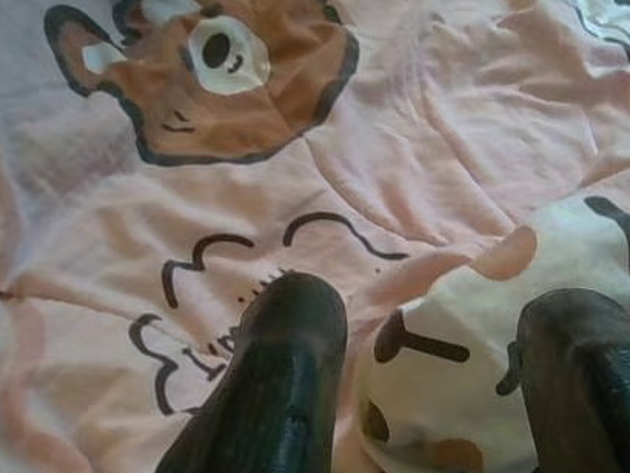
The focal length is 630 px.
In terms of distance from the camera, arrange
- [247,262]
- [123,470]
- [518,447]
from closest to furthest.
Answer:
[518,447] < [123,470] < [247,262]

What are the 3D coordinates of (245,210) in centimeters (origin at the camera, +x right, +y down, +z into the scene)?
(-3.5, -1.2, 32.5)

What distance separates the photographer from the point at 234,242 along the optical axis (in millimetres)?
313

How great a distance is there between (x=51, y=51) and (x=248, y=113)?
0.347 feet

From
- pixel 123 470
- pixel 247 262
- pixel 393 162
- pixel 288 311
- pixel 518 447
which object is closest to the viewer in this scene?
pixel 288 311

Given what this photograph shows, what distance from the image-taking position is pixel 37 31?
1.182ft

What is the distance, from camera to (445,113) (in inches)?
15.10

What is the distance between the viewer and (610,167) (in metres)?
0.255

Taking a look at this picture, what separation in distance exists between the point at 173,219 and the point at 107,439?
0.122 meters

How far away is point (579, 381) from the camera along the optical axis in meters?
0.069

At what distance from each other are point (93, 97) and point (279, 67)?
0.369ft

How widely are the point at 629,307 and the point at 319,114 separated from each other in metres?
0.225

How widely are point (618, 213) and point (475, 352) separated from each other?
3.08 inches

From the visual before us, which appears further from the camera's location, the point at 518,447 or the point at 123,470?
the point at 123,470

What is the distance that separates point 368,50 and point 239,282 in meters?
0.194

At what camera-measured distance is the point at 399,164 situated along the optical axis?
35.4 cm

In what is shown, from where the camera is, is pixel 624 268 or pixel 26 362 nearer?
pixel 624 268

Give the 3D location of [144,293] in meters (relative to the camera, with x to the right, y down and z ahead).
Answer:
(-0.075, 0.026, 0.286)

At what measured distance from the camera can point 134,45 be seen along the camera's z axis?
0.402m

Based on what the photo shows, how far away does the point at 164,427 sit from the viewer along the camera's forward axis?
0.236 meters

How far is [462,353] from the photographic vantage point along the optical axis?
187mm

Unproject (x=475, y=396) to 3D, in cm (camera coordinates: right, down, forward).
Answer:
(5.0, 5.0, 18.6)
